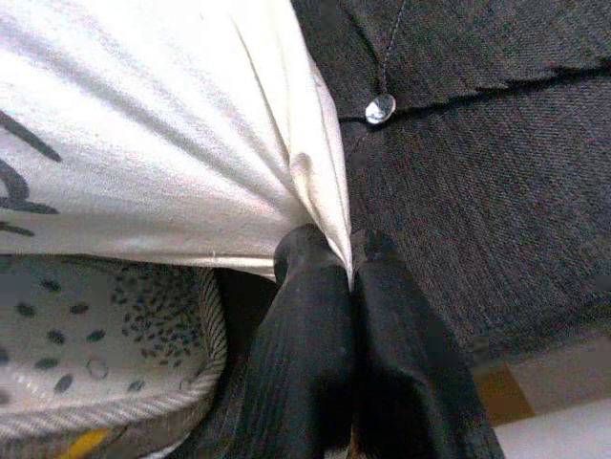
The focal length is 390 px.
Query: What's the distance from my viewpoint to the dark grey padded headboard @ (x=477, y=172)? Answer in cm.
Result: 15.8 centimetres.
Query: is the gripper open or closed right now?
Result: closed, pinching white fabric
Query: In this picture, how far from the camera is the spot @ (x=144, y=125)? Answer in cm.
Result: 9.1 centimetres.
Query: closer to camera: point (x=324, y=301) or point (x=35, y=151)?
Result: Point (x=324, y=301).
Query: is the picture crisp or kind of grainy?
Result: kind of grainy
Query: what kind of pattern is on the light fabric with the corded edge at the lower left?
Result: dark spots and small ovals
Query: Can you measure the dark grey padded headboard @ (x=477, y=172) to point (x=519, y=238)? Answer in cm.
Result: 3.1 centimetres.
